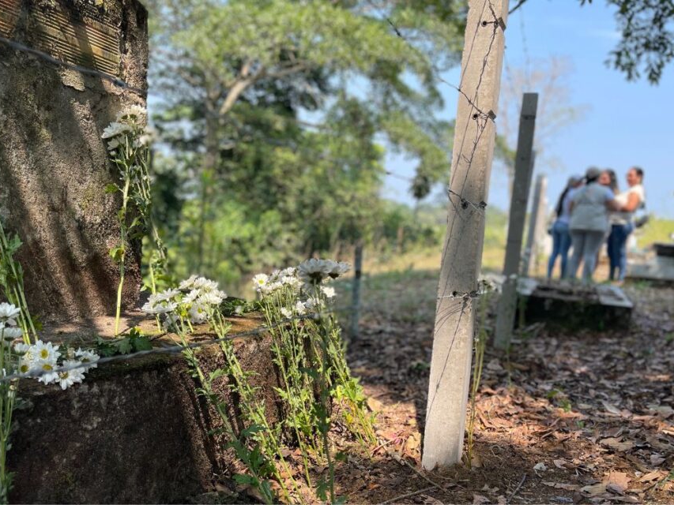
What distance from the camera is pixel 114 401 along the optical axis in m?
2.12

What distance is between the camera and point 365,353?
5260mm

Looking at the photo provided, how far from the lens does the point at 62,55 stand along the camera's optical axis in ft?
8.97

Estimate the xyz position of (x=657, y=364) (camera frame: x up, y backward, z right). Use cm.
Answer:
(-88, -469, 249)

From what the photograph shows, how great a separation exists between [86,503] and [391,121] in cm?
1150

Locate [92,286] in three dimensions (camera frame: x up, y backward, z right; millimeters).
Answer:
(-170, -2958, -1209)

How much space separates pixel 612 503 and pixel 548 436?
0.75 meters

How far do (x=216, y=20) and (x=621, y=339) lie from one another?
26.0 ft

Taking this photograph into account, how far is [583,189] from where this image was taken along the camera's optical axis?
25.7ft

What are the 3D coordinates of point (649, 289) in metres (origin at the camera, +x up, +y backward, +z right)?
(-0.57, -9.20, 4.79)

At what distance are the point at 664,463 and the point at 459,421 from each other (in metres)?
1.01

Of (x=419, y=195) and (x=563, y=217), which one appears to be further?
(x=419, y=195)

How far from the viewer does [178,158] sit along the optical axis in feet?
44.1

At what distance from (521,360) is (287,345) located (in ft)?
8.81

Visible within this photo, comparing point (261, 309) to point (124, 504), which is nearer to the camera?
point (124, 504)

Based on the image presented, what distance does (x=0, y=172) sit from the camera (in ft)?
8.18

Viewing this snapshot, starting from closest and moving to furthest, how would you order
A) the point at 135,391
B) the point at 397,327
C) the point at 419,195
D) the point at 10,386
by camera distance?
the point at 10,386, the point at 135,391, the point at 397,327, the point at 419,195

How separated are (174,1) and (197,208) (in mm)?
3658

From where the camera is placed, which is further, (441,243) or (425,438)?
(441,243)

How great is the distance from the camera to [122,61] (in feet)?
10.0

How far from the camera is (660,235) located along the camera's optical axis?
17.9 metres

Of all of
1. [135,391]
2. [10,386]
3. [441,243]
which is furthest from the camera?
[441,243]

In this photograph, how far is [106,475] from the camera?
2074mm
